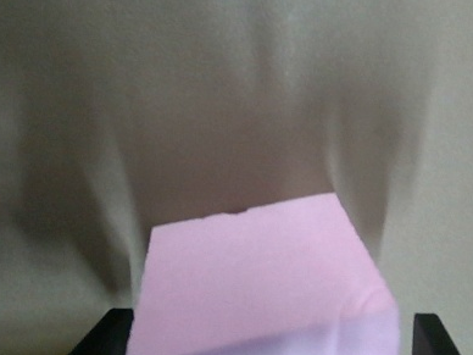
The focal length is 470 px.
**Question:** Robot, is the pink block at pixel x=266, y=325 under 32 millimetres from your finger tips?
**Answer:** No

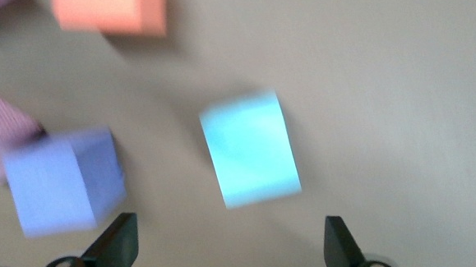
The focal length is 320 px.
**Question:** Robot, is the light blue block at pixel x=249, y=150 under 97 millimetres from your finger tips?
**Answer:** Yes

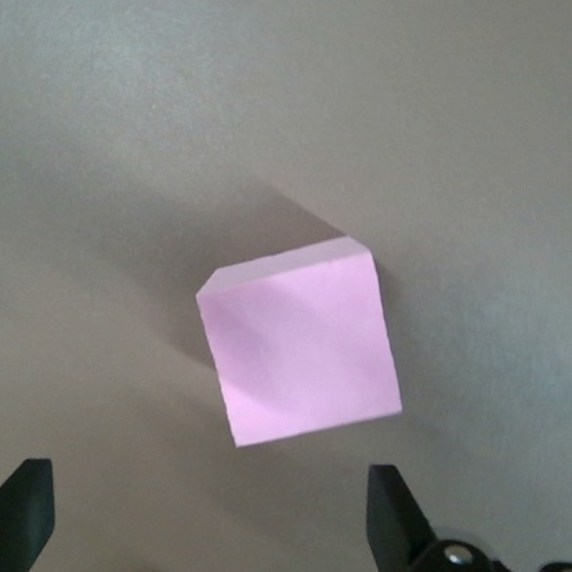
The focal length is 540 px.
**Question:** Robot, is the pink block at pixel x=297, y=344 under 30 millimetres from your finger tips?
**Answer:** No

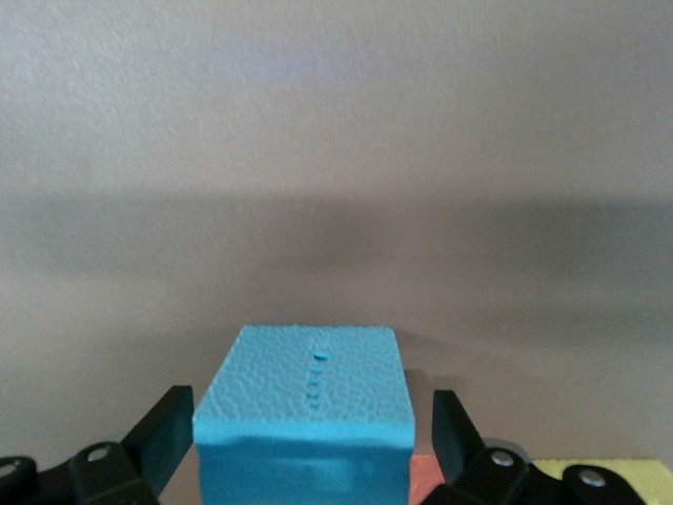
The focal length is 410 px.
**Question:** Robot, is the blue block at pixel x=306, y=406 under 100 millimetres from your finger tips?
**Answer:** Yes

